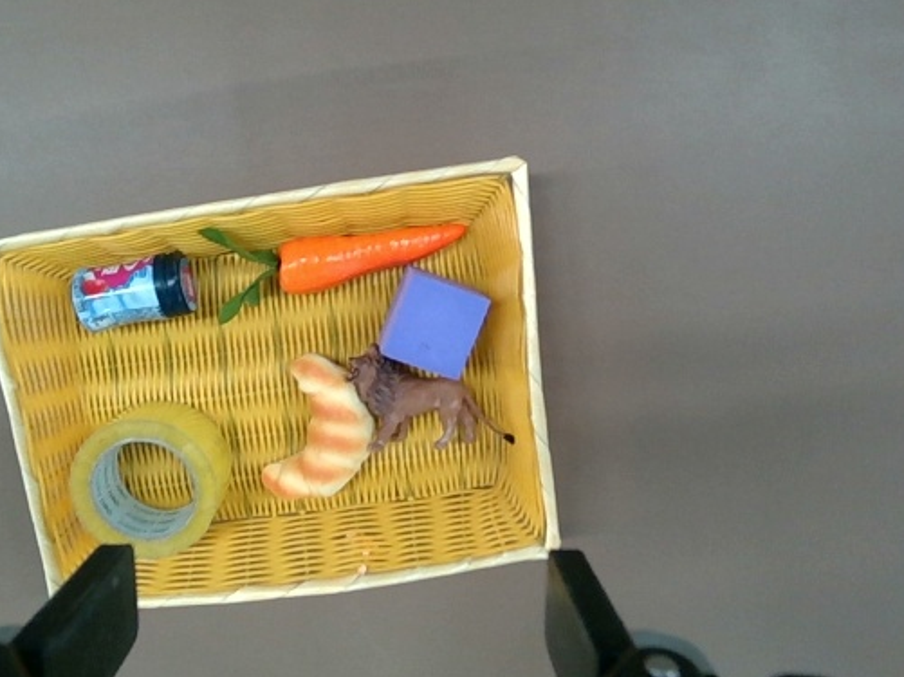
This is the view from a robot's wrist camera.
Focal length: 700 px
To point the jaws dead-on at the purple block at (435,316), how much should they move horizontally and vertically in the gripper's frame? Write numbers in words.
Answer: right by four centimetres; up by two centimetres
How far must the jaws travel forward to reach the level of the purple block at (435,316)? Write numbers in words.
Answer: thirty-three centimetres
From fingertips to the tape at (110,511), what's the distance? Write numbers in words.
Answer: forty-four centimetres
